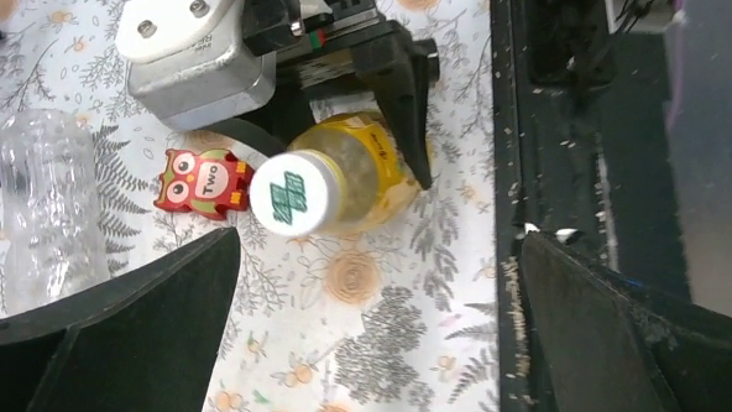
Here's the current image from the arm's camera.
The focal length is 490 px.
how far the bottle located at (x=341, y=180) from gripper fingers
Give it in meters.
My estimate: 0.038 meters.
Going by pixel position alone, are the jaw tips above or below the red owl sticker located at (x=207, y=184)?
In the picture, the jaw tips are below the red owl sticker located at (x=207, y=184).
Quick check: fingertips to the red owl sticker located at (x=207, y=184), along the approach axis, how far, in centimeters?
About 15.8 centimeters.
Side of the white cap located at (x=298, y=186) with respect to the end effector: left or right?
I'm going with left.
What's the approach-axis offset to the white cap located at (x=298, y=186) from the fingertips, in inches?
About 1.0 inches.
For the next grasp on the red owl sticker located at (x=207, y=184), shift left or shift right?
The red owl sticker located at (x=207, y=184)? left.
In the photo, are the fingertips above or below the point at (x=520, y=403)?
In the photo, the fingertips are above the point at (x=520, y=403).
